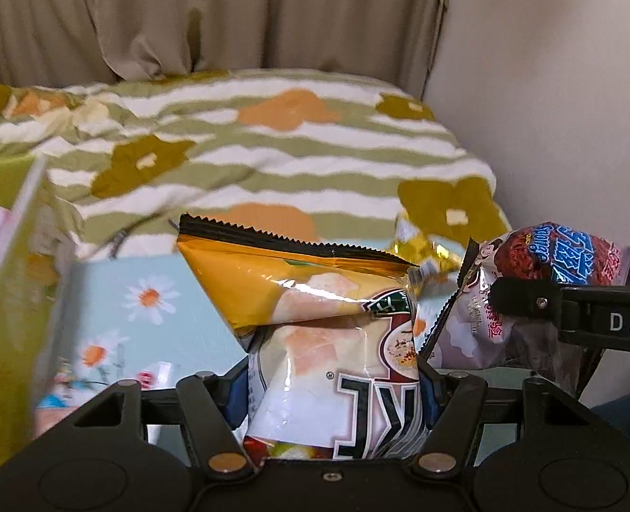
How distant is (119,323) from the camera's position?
27.3cm

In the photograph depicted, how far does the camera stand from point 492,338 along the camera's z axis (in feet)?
0.523

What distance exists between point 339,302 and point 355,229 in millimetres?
544

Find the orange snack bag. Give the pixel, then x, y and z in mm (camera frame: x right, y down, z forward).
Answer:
[320, 325], at (2, 23, 115)

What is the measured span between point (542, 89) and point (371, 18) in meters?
0.695

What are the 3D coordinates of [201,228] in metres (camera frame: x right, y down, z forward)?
(-0.039, -0.010, 0.120)

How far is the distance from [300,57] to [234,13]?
1.051 ft

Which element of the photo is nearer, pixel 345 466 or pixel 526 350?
pixel 345 466

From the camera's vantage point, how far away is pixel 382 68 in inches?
49.88

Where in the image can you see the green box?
[1, 292]

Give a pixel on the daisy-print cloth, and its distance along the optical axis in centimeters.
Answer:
(149, 311), 28.6 centimeters

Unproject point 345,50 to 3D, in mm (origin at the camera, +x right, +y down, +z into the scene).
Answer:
(103, -782, 1188)

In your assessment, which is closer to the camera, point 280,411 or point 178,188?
point 280,411

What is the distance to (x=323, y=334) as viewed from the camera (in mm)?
112

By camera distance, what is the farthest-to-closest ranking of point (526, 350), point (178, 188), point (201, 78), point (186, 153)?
1. point (201, 78)
2. point (186, 153)
3. point (178, 188)
4. point (526, 350)

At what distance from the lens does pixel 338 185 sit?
28.70 inches

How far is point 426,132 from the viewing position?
3.006 ft

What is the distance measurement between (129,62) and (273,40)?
1.744ft

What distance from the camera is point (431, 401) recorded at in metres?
0.100

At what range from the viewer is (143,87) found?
927 millimetres
